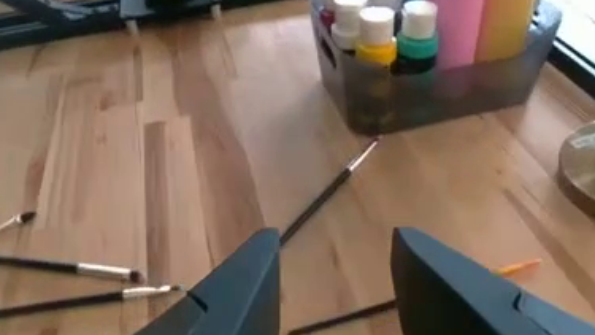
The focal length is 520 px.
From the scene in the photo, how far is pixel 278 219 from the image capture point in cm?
38.5

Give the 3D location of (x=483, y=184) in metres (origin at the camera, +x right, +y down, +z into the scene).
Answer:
(0.143, 0.013, 0.397)

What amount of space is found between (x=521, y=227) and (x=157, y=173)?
28.6 centimetres

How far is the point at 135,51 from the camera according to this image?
1.960 ft

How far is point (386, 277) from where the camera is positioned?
0.34 meters

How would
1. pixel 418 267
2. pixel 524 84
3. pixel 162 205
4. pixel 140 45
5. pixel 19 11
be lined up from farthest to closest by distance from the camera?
pixel 19 11 > pixel 140 45 > pixel 524 84 > pixel 162 205 > pixel 418 267

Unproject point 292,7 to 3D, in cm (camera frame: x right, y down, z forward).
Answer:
(-0.6, -20.5, 65.5)

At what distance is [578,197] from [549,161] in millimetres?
48

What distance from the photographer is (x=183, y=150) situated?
45.5 cm

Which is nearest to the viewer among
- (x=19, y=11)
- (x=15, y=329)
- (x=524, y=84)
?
(x=15, y=329)

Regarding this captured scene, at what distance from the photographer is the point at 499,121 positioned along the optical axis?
453mm

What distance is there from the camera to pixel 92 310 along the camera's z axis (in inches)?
13.28

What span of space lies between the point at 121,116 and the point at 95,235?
153mm

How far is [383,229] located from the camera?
0.37 m

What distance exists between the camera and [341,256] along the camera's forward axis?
356mm

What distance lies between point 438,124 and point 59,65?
1.395 feet

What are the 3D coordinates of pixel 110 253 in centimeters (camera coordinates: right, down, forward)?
(-13.6, 6.2, 37.3)

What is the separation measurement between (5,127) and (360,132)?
13.58 inches

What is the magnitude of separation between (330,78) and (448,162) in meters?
0.13

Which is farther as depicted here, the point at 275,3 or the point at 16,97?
the point at 275,3

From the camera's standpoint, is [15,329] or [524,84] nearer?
[15,329]

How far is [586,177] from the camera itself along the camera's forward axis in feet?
1.21

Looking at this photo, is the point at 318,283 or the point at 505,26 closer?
the point at 318,283
